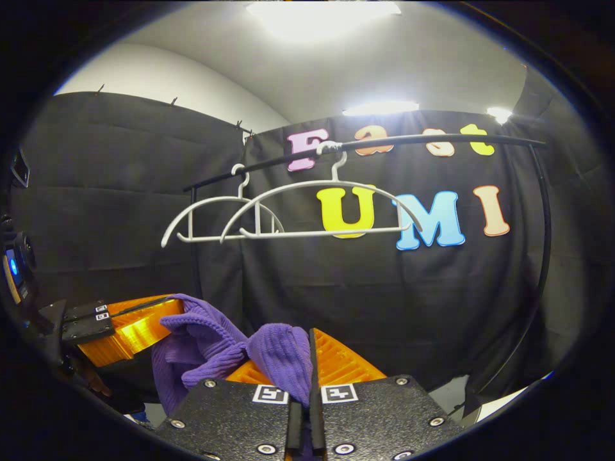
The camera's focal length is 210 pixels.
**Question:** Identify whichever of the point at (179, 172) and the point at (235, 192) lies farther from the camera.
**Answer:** The point at (235, 192)

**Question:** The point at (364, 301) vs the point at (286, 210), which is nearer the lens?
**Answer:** The point at (364, 301)

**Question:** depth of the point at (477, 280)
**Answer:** 0.697 metres

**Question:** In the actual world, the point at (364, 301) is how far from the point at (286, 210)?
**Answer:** 0.689 metres

